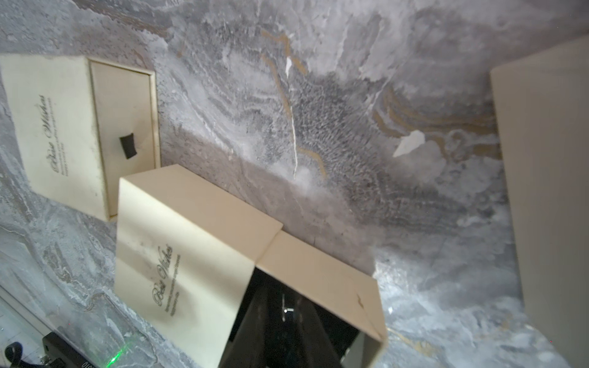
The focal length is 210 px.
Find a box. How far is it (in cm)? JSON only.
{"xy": [80, 101], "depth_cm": 10.0}
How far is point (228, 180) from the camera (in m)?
0.123
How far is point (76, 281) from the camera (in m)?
0.224
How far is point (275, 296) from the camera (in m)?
0.079
